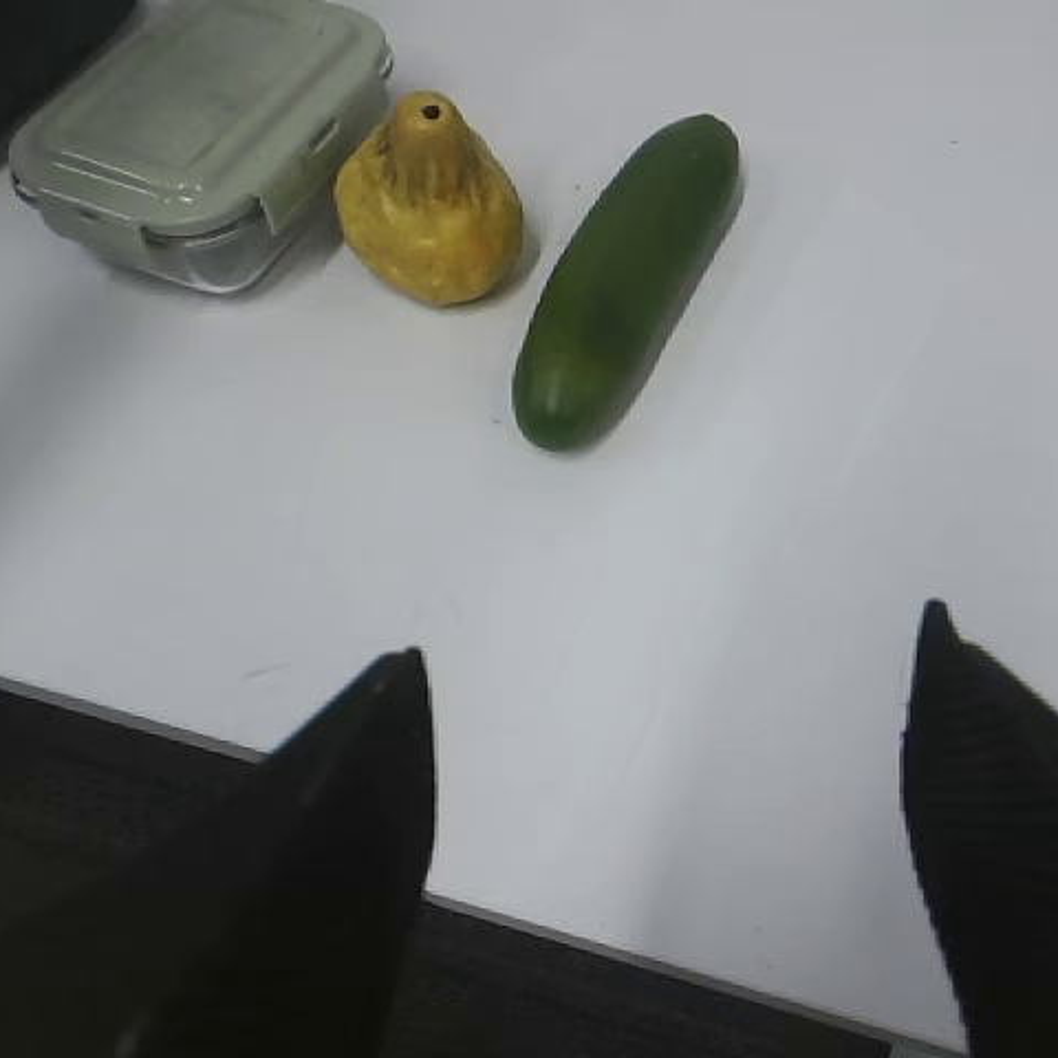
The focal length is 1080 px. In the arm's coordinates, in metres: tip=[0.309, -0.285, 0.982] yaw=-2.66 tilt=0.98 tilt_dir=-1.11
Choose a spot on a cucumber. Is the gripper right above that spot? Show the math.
Cucumber: pixel (624, 274)
Spot straight below the gripper: (628, 987)
Gap right in the image ≈ -0.005 m
Gap up in the image ≈ 0.243 m
Image right, in the arm's axes = (cos(yaw), sin(yaw)) = (cos(-2.66), sin(-2.66)) = (-0.886, -0.463)
Image up, in the arm's axes = (-sin(yaw), cos(yaw)) = (0.463, -0.886)
Move = gap right × image right + gap up × image up = -0.005 × (-0.886, -0.463) + 0.243 × (0.463, -0.886) = (0.117, -0.213) m
Target = tip + move = (0.309, -0.285) + (0.117, -0.213) = (0.426, -0.498) m
Distance to move = √(0.117² + (-0.213)²) = 0.243 m
Lined up (within 0.02 m)? 0.243 ≥ 0.02, so no
